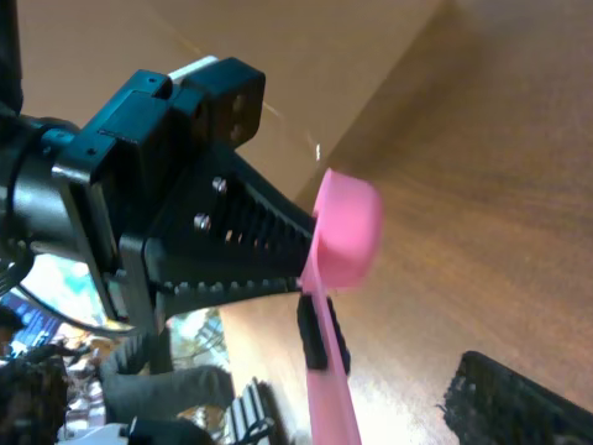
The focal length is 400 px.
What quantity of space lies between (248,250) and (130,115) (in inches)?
2.50

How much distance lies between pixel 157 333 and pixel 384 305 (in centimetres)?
30.8

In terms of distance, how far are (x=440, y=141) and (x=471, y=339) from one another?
0.292 meters

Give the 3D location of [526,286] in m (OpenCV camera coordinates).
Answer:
(0.176, 0.049, 0.321)

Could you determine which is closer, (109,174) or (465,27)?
(109,174)

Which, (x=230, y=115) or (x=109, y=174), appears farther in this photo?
(x=230, y=115)

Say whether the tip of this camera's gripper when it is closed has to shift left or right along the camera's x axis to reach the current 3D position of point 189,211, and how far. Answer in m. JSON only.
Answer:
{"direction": "left", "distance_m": 0.033}

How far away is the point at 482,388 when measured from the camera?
0.088 metres

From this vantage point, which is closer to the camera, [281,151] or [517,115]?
[517,115]

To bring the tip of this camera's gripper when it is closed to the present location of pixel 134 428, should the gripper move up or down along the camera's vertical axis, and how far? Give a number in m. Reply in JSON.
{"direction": "down", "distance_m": 0.122}

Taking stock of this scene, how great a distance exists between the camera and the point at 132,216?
0.140m

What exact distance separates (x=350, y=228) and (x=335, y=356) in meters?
0.051

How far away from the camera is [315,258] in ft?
0.440

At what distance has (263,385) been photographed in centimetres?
53.2

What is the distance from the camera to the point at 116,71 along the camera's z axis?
719mm

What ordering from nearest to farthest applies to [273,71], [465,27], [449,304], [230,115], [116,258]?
[116,258] → [230,115] → [449,304] → [465,27] → [273,71]

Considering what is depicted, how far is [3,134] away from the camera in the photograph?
144mm

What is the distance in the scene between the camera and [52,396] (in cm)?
8.7

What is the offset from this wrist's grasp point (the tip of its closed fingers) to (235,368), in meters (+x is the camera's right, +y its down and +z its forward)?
(-0.089, 0.195, 0.528)

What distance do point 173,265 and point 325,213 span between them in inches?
2.25

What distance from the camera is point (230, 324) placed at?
738mm

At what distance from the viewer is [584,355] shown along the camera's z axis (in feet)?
0.864

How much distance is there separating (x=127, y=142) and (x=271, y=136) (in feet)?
2.292

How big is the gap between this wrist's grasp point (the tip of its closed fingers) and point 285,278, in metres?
0.063

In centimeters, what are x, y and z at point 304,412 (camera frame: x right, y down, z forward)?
(0.8, 20.6, 43.6)

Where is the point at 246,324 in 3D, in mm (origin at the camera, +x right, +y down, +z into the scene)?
(-87, 175, 683)

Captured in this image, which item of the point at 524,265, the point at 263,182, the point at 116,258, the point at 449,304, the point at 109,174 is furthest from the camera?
the point at 449,304
